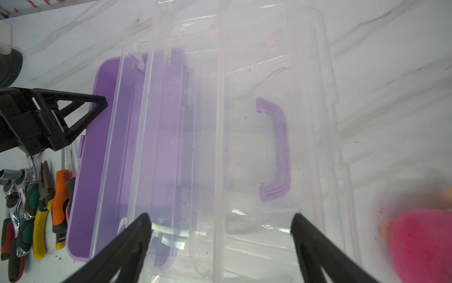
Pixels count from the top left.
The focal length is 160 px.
What's the along-axis gap between the gripper tips and the purple handle near 276,190?
[A] 10.7 centimetres
[B] 16.0 centimetres
[C] 24.0 centimetres
-> A
